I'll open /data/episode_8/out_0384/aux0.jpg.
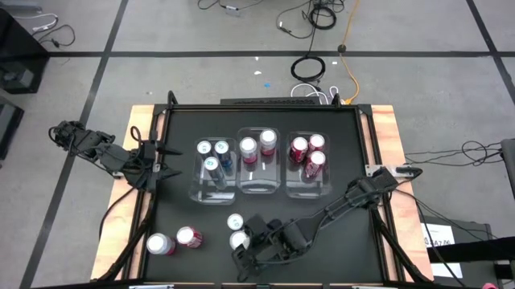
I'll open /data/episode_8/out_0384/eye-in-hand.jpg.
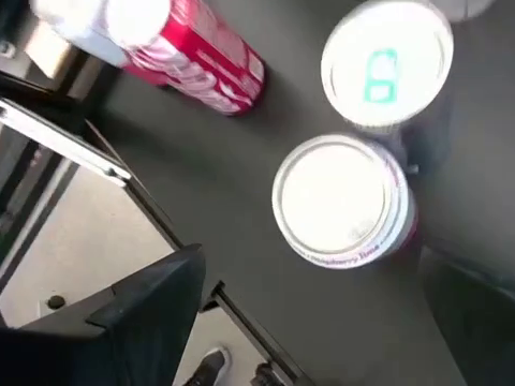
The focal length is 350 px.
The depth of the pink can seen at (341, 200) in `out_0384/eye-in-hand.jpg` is 0.159m.
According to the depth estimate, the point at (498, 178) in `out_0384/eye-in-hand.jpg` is 0.227m from the camera.
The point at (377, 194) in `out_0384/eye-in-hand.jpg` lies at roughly 0.153m from the camera.
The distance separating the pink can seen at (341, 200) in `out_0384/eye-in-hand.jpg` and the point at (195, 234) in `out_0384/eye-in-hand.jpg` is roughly 0.217m.
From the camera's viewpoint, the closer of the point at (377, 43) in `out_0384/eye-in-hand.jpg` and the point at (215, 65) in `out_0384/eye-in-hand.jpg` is the point at (377, 43) in `out_0384/eye-in-hand.jpg`.
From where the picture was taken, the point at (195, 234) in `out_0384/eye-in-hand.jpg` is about 0.348m away.
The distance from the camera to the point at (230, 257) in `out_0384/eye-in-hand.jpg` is 0.325m.
